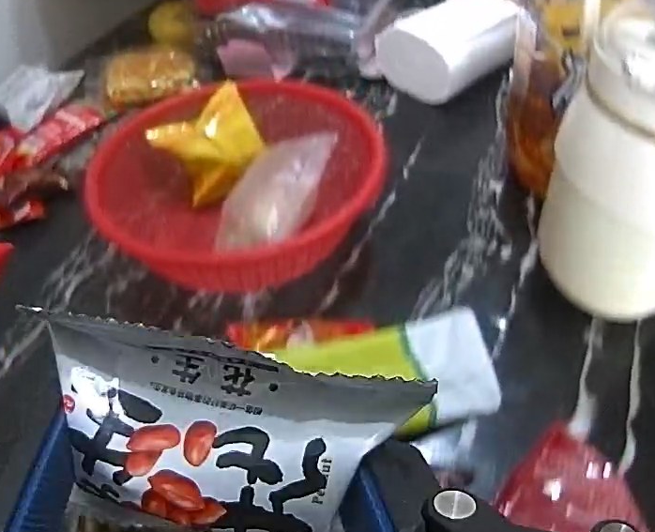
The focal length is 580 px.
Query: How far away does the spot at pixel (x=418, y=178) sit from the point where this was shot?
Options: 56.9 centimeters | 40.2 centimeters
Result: 40.2 centimeters
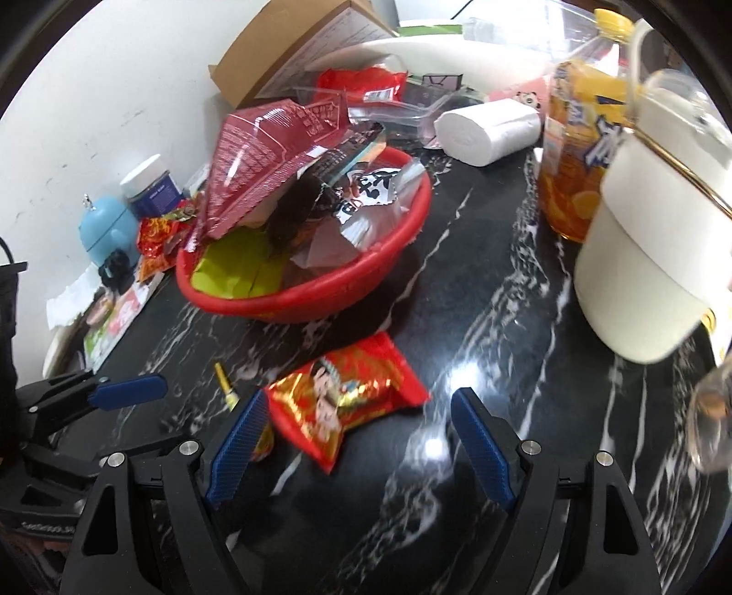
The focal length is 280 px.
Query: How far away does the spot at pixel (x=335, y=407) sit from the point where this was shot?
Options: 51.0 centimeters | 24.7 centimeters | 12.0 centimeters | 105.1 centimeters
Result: 12.0 centimeters
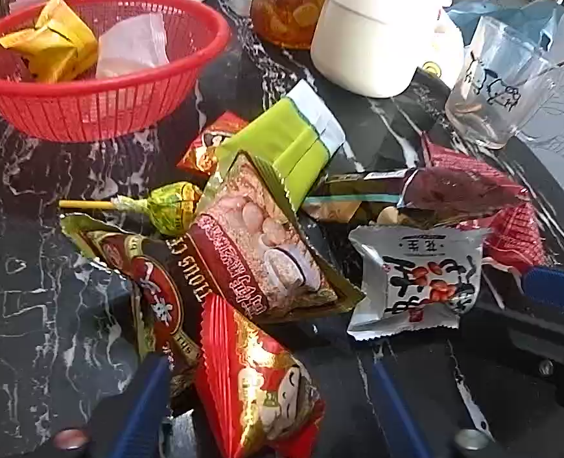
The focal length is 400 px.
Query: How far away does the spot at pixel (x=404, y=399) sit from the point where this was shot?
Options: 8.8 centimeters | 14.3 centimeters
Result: 8.8 centimeters
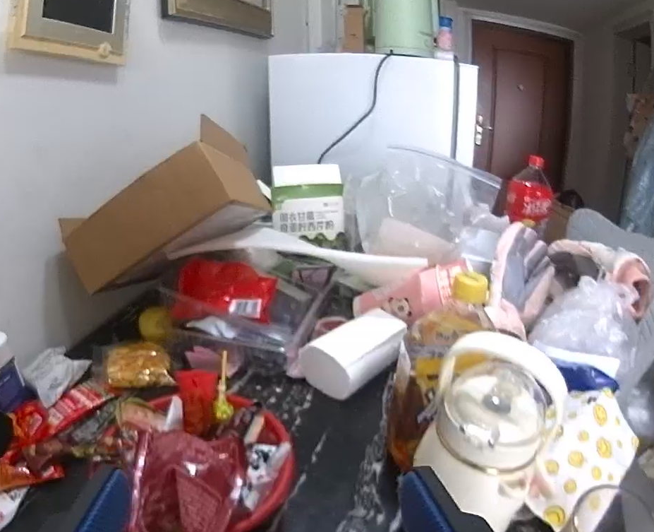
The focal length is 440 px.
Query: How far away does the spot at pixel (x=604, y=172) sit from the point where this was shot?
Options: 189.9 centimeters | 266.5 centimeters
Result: 266.5 centimeters
